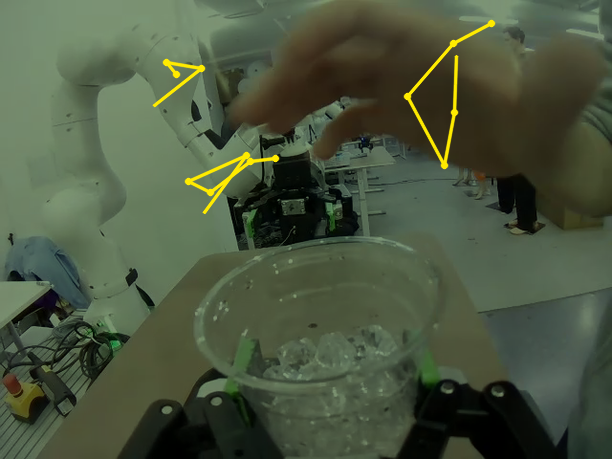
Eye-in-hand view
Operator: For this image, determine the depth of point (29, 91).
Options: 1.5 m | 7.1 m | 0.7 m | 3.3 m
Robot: 1.5 m
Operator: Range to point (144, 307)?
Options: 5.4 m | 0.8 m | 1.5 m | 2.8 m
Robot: 0.8 m
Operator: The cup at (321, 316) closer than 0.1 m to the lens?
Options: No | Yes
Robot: No
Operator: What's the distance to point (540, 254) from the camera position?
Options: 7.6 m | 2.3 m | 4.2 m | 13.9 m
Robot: 2.3 m
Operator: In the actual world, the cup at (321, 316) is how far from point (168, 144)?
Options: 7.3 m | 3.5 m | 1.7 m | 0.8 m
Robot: 1.7 m
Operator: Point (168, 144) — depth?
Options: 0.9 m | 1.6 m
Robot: 1.6 m
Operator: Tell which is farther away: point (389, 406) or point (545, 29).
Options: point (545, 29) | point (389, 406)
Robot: point (545, 29)
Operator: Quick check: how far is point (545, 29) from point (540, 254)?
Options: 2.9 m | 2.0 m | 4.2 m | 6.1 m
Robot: 4.2 m
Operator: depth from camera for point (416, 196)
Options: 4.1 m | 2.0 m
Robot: 4.1 m
